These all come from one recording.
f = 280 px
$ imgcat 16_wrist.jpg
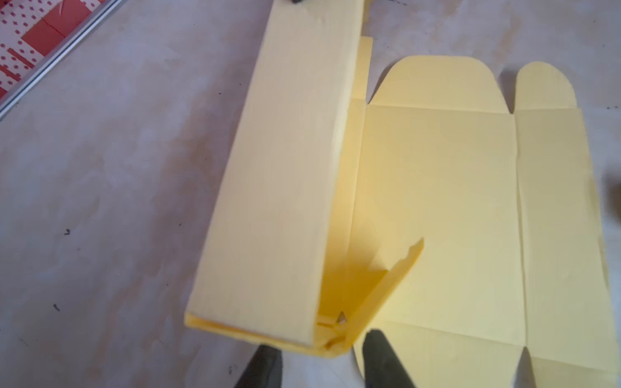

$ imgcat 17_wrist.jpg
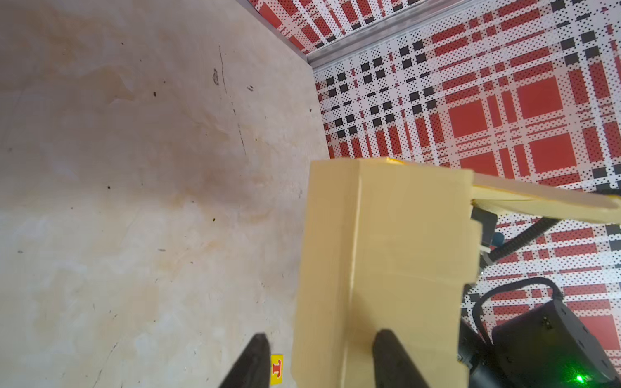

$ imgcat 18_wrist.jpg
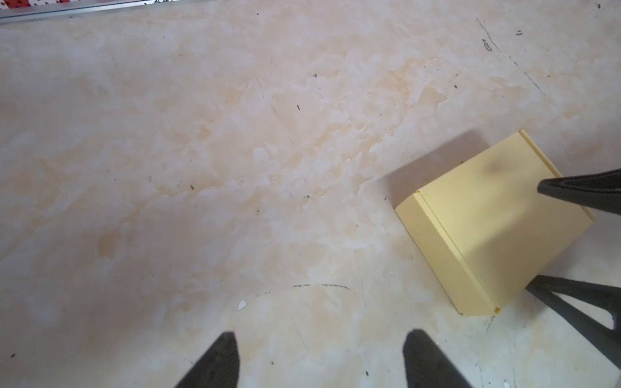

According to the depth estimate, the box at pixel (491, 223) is 229 mm from the camera.
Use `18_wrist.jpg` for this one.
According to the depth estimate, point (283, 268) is 234 mm from the camera.
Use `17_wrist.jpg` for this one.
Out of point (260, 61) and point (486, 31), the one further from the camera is point (486, 31).
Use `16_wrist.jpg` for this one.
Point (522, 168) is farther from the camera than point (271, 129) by 84 mm.
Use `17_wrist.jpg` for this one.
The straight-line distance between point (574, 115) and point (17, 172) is 824 mm.
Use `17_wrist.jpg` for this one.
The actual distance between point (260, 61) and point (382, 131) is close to 362 mm.
